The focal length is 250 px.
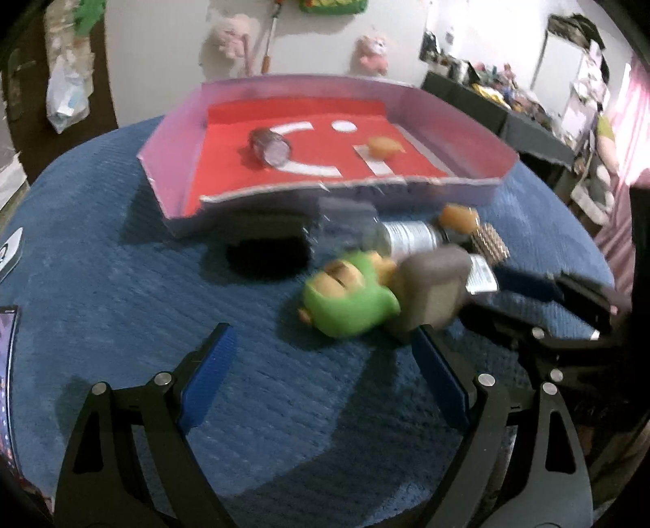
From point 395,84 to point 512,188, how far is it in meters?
0.23

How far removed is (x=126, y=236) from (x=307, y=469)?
19.8 centimetres

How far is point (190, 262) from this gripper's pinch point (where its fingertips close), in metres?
0.09

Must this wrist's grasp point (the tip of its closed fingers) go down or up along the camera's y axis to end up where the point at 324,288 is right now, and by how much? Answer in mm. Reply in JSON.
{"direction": "up", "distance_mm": 22}

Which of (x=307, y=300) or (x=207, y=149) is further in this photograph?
(x=207, y=149)

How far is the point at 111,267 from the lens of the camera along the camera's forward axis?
0.13 metres

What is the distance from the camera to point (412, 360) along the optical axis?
12.0 centimetres

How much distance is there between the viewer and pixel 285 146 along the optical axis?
0.21 metres

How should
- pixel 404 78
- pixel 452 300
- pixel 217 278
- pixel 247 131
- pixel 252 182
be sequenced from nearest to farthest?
1. pixel 452 300
2. pixel 217 278
3. pixel 252 182
4. pixel 247 131
5. pixel 404 78

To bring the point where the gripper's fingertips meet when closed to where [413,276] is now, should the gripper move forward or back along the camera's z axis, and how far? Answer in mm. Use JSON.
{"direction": "back", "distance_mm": 25}

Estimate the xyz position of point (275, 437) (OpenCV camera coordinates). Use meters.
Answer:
(-0.021, 0.080, 0.091)

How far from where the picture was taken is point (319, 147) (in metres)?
0.26

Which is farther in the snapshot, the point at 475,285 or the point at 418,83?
the point at 418,83

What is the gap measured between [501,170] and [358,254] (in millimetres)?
210

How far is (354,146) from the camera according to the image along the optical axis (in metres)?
0.27

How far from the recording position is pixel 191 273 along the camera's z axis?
0.460 feet

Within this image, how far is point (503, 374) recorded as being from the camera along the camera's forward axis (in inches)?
4.49

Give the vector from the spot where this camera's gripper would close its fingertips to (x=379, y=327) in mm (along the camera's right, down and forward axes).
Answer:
(32, 3, 1)

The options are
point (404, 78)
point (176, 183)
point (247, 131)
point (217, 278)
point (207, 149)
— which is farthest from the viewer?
point (404, 78)

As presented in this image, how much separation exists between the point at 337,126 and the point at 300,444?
1.086 feet

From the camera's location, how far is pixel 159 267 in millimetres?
140

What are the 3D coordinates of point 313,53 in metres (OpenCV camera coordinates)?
(-0.045, -1.068, 0.972)

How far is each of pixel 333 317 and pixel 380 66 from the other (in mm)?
1432

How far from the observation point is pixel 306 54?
97.3cm

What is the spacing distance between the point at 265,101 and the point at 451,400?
0.35 m

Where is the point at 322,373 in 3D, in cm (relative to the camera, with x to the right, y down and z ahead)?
(0.0, 5.6, 11.3)
